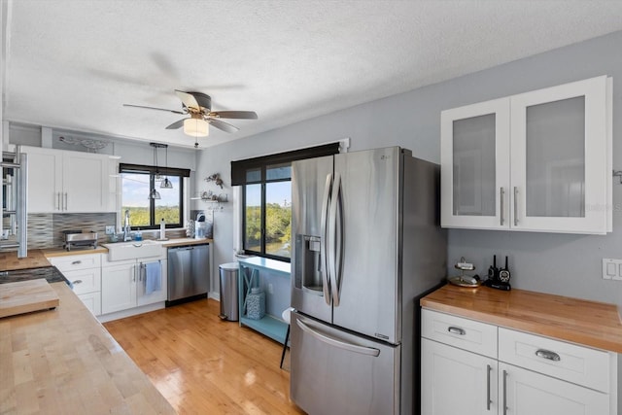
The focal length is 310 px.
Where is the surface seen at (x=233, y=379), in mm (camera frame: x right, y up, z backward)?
(-660, -1470, -2613)

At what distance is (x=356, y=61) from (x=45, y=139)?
3.93 meters

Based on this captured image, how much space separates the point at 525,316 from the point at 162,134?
429 centimetres

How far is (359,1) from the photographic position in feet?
4.94

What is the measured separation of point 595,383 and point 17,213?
3.45 metres

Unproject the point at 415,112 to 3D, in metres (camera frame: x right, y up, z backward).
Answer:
(0.87, 0.79, -2.54)

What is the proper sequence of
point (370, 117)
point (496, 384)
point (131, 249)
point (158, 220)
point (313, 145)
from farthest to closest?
point (158, 220) → point (131, 249) → point (313, 145) → point (370, 117) → point (496, 384)

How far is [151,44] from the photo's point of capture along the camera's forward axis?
187cm

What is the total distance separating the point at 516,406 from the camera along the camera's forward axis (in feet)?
4.96

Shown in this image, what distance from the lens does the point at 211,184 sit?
4914mm

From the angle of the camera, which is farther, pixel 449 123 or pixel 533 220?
pixel 449 123

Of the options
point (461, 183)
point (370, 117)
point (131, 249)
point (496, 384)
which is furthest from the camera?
point (131, 249)

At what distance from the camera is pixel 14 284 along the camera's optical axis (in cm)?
183

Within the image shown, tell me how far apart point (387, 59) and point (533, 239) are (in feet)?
5.03

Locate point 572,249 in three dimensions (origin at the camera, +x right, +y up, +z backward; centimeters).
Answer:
(161, -26, -188)

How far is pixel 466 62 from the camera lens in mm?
2105

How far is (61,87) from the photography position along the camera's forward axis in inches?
99.7

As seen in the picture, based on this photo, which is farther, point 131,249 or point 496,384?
point 131,249

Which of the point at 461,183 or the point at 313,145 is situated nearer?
the point at 461,183

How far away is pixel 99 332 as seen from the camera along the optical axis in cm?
132

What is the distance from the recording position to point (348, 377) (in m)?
1.88

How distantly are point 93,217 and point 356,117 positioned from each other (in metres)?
3.77

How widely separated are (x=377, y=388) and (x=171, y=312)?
3.35 m
